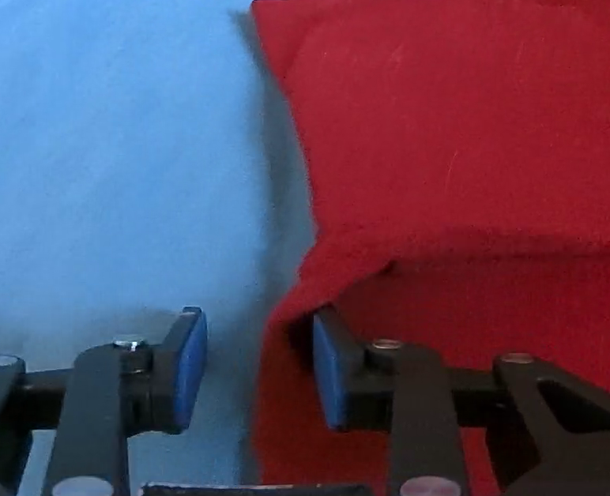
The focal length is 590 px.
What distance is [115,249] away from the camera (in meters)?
0.18

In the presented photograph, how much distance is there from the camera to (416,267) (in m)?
0.16

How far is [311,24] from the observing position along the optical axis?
22.9 centimetres

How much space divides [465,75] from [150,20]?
0.478ft

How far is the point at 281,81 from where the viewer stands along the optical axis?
0.21 meters

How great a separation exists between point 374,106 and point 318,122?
0.067ft

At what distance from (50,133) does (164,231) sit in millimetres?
75

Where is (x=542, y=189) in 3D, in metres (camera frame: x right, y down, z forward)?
(0.072, -0.016, 0.168)

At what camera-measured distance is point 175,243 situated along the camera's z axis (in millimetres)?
178

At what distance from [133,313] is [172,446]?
0.140 ft

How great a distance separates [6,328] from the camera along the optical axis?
0.16m

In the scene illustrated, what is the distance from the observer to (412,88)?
7.83 inches

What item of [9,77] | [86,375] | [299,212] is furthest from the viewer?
[9,77]

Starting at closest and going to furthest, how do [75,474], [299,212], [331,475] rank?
1. [75,474]
2. [331,475]
3. [299,212]

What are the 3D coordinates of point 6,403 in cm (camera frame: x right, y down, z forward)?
(-4.6, 2.5, 8.2)

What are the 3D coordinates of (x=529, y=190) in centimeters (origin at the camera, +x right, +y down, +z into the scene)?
(6.8, -1.6, 16.8)

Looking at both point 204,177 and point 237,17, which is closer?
point 204,177

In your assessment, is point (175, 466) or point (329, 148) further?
point (329, 148)

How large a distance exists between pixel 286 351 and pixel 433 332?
0.125ft

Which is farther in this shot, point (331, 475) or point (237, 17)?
point (237, 17)

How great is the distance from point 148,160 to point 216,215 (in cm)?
3.7

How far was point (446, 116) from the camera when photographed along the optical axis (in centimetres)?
19.0

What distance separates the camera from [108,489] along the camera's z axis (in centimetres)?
6.3
